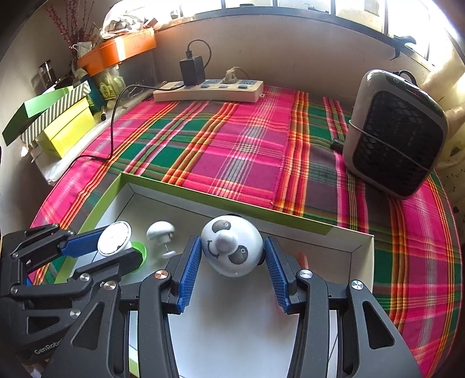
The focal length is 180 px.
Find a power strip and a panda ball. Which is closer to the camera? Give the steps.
Power strip: pixel (246, 91), depth: about 29.2 cm
Panda ball: pixel (231, 242), depth: about 10.7 cm
Comparison: 10.7 < 29.2
Answer: panda ball
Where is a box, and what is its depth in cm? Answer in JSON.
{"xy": [233, 320], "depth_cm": 10.8}
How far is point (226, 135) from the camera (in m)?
0.240
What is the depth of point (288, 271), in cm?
8.0
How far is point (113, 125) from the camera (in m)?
0.325
